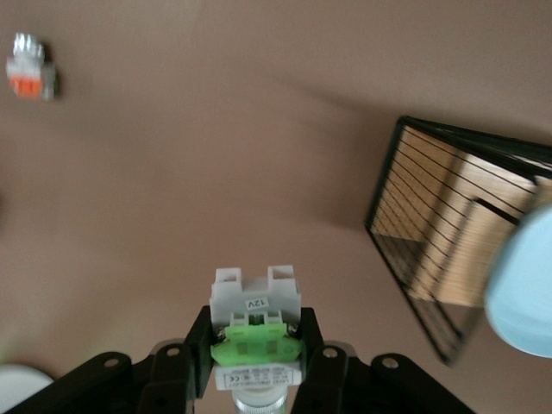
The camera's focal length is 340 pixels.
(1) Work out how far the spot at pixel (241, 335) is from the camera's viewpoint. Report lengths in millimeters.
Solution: about 137 mm
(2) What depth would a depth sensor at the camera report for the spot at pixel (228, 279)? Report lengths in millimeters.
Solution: about 147 mm
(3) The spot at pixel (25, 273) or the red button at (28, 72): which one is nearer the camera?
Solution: the red button at (28, 72)
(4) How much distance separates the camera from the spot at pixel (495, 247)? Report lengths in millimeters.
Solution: about 248 mm
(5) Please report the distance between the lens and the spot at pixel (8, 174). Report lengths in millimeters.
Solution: about 452 mm
